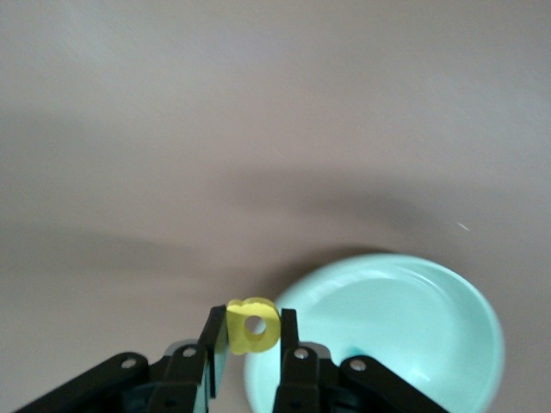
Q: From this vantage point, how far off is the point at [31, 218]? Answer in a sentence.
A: The point at [31, 218] sits about 24.2 centimeters away.
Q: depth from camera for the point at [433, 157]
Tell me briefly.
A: 24.2 centimeters.
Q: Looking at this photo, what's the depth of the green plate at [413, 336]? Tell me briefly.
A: About 27.3 centimeters from the camera.
